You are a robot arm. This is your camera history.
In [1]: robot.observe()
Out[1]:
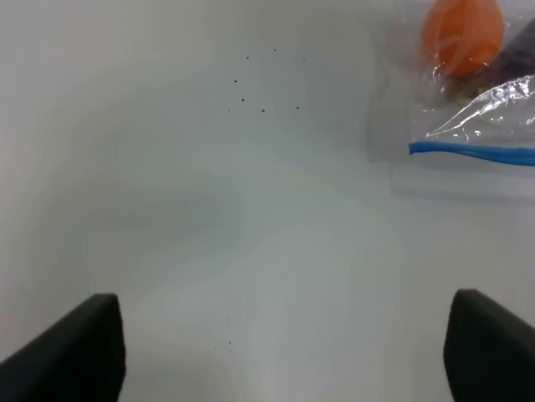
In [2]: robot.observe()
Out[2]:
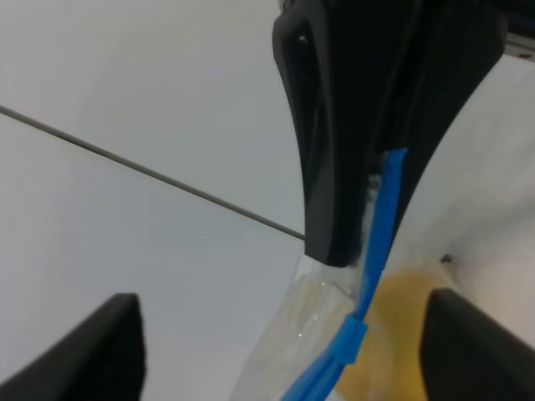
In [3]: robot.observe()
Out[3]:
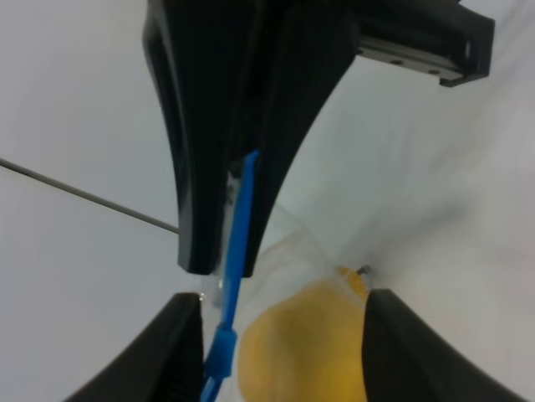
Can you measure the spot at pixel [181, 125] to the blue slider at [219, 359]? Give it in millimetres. It comes to 71 mm.
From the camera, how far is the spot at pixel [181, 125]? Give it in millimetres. It's about 132 mm away.
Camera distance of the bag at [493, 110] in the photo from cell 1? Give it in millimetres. Around 467 mm.
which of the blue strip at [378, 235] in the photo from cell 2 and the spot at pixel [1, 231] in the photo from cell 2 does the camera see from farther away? Farther: the spot at pixel [1, 231] in the photo from cell 2
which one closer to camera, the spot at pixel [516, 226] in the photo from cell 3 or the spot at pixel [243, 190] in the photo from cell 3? The spot at pixel [243, 190] in the photo from cell 3 is closer to the camera.
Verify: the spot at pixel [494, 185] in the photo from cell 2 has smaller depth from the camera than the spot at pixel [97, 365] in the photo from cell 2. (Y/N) N
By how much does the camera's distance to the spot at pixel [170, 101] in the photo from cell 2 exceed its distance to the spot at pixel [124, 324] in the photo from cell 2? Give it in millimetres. The spot at pixel [170, 101] in the photo from cell 2 is farther by 454 mm.
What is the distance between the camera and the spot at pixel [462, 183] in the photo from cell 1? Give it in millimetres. It's roughly 446 mm from the lens.
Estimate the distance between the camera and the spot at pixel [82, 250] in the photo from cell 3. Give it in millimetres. Its depth is about 537 mm.
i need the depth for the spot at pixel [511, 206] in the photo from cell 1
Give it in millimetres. Somewhere near 433 mm.
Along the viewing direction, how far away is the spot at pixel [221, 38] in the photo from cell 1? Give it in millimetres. 523 mm, roughly.
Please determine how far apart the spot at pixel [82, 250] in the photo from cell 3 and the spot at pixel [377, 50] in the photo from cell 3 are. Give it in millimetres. Close to 456 mm.
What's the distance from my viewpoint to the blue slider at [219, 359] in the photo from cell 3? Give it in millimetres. 153 mm from the camera.
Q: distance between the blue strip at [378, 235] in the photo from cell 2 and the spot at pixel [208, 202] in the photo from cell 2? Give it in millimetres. About 424 mm apart.
